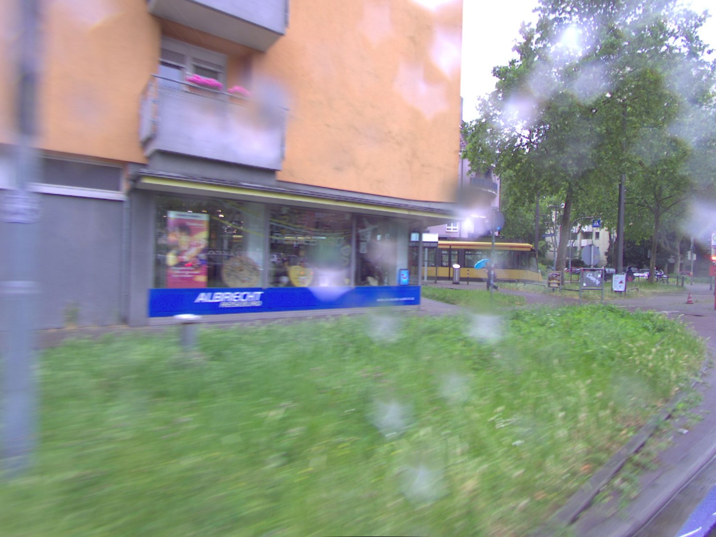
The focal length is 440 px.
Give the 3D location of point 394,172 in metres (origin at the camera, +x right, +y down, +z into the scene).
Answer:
(1.04, -2.62, 12.49)

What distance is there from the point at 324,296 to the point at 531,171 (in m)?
15.7

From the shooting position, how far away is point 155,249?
10.0 m

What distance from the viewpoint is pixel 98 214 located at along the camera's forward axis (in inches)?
335

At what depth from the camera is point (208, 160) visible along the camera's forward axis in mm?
8684

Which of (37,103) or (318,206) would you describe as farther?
(318,206)

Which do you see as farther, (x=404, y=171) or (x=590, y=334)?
(x=404, y=171)

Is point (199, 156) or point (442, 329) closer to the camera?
point (442, 329)

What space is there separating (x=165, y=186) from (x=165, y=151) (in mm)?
669

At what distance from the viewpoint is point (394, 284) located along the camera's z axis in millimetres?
12992

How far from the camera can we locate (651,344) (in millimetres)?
6398

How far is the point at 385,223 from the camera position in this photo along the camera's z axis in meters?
14.4

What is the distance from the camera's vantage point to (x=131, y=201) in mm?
8703

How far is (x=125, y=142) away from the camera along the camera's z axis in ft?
28.4

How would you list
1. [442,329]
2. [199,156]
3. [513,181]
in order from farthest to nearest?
[513,181]
[199,156]
[442,329]

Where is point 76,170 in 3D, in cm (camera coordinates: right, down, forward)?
(-530, -179, 859)

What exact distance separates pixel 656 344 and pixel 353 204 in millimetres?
6583

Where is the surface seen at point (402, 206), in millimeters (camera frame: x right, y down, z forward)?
(1137, -1516, 11196)

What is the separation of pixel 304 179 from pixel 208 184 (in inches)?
111

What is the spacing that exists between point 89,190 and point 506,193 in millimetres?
22579

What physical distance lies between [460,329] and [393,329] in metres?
1.04

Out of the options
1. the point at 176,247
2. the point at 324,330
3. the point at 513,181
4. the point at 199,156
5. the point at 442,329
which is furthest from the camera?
the point at 513,181

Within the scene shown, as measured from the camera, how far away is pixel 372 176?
12.0 m
